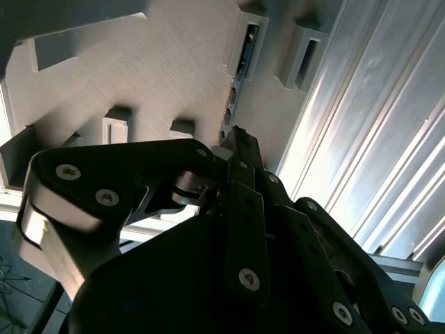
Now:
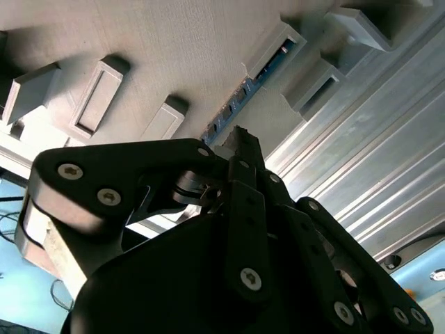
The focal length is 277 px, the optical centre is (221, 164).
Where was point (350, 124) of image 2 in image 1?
[362, 75]
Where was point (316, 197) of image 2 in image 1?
[358, 164]
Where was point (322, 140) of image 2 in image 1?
[339, 103]
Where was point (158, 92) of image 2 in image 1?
[163, 123]
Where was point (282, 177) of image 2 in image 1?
[314, 154]
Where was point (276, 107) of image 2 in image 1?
[275, 91]
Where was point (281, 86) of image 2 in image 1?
[268, 70]
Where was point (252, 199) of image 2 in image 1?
on the gripper
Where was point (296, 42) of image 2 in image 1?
[259, 23]
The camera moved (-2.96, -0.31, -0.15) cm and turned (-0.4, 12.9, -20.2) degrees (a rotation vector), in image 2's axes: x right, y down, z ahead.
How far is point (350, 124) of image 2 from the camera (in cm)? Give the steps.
Same point in image 1: (362, 75)
Lens distortion: small
Without the rotation = (362, 75) rotated by (0.4, -12.9, 20.2) degrees = (311, 120)
Disparity in x = 311 − 350 = -39 px
Pixels from centre = 311 − 221 = 90 px
Depth = (focal length × move right − pixels from centre × move ahead) ÷ disparity = (277 × (-2.96) − 90 × (-0.15)) ÷ (-39) = (-819.92 − (-13.5)) ÷ (-39) = -806.42 ÷ (-39) = 20.7 cm
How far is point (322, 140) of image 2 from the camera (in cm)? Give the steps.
Same point in image 1: (339, 103)
Lens distortion: small
Without the rotation = (339, 103) rotated by (0.4, -12.9, 20.2) degrees = (285, 136)
Disparity in x = 285 − 322 = -37 px
Pixels from centre = 285 − 221 = 64 px
Depth = (focal length × move right − pixels from centre × move ahead) ÷ disparity = (277 × (-2.96) − 64 × (-0.15)) ÷ (-37) = (-819.92 − (-9.6)) ÷ (-37) = -810.32 ÷ (-37) = 21.9 cm
